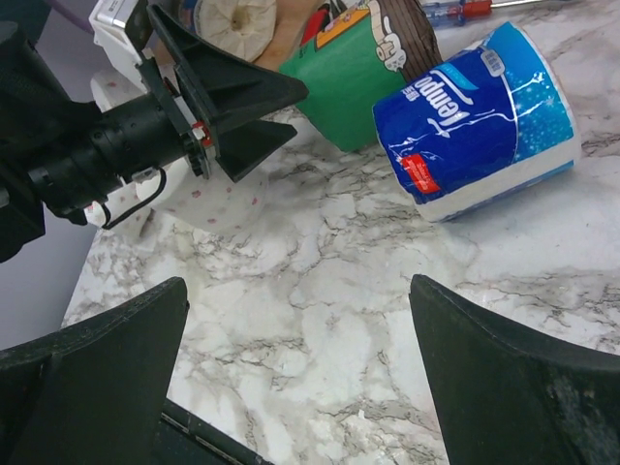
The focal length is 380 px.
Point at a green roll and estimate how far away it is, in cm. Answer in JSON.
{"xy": [380, 44], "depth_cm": 30.4}
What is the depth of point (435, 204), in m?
0.267
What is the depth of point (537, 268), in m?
0.282
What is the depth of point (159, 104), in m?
0.283
